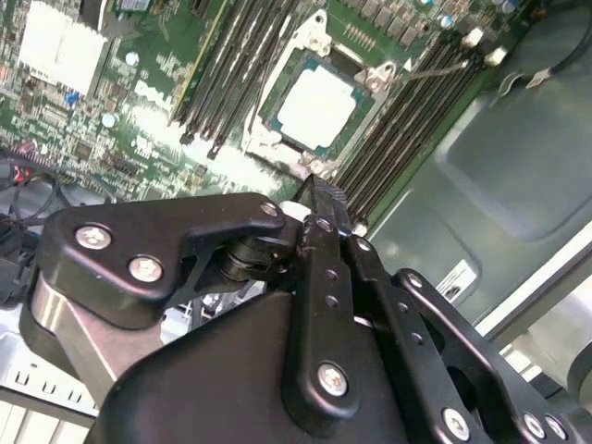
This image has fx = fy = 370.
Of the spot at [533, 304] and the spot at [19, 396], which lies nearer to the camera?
The spot at [533, 304] is nearer.
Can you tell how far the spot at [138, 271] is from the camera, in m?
Its depth is about 0.069 metres.
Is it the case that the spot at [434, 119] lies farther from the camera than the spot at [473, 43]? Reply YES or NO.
YES
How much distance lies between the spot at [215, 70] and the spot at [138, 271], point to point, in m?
Roughly 0.206 metres.
